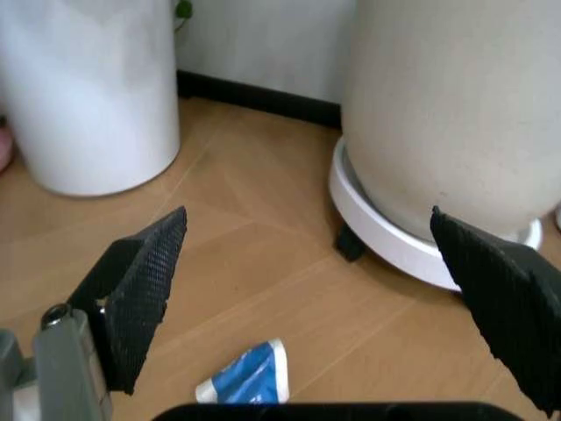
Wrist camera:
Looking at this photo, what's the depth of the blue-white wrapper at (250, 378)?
351 millimeters
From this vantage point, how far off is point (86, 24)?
474 millimeters
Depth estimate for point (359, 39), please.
468 millimeters
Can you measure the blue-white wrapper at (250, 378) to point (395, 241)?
284 millimeters
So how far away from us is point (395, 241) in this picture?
467 millimeters
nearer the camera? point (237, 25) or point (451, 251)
Point (451, 251)
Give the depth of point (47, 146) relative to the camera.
557 millimeters
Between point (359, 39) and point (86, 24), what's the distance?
461 millimeters
